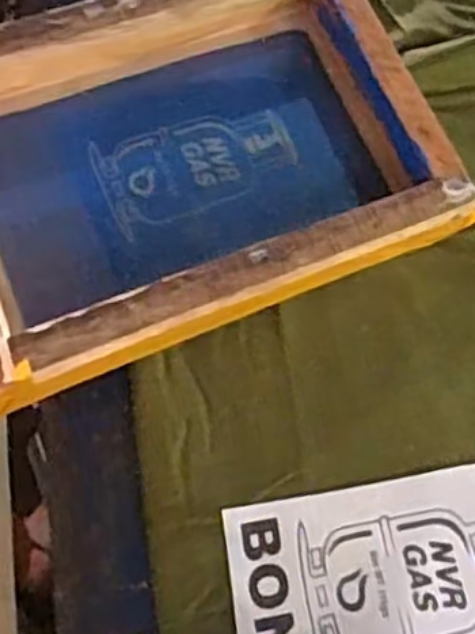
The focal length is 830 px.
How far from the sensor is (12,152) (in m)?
0.533

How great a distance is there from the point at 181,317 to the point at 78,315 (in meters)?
0.054

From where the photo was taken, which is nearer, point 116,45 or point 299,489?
point 299,489

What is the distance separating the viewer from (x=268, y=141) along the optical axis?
54.1 cm

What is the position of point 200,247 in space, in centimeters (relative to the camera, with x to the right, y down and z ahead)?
(-2.3, -4.4, 52.2)

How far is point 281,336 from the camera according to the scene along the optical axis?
50.1cm

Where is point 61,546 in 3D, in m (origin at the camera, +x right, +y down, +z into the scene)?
(-0.095, 0.125, 0.484)

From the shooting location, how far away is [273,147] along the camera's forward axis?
54.0 cm

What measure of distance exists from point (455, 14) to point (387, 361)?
0.271 meters

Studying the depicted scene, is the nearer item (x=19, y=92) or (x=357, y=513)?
(x=357, y=513)

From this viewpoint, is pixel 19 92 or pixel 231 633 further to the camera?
pixel 19 92

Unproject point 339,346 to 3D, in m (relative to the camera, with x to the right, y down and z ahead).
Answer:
(0.062, 0.017, 0.500)

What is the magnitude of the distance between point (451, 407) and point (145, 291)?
0.190m

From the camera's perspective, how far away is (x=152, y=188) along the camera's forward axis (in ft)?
1.738

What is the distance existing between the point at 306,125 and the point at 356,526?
254 millimetres

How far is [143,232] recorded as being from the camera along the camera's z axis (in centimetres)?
52.2

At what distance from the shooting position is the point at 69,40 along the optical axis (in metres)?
0.517

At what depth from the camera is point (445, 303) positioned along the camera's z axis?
0.506 metres

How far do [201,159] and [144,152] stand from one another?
1.44 inches

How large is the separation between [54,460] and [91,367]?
0.215ft

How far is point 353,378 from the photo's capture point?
495 millimetres
